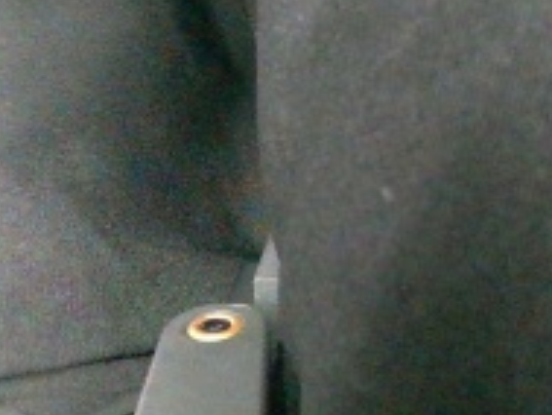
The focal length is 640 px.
Which is at less depth: the surface at (424,352) or the surface at (176,48)? Return JSON.
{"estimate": "surface at (424,352)"}

Along the viewing direction, how far away is the surface at (530,121)? Answer in millimeters. Return JSON.
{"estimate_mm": 55}

Which one is deeper in the image, the surface at (197,346) or the surface at (500,162)? Return JSON.
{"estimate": "surface at (197,346)"}

camera to the surface at (167,390) distance pls
Answer in millimeters. Return JSON.
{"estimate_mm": 77}

Checking: how far is the surface at (357,42) from my camera right now? Answer in millimeters. Return JSON.
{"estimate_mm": 70}

Report the point-to-point distance between the surface at (424,352) and the surface at (357,42). Answer in millimeters. Return JSON.
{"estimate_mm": 34}

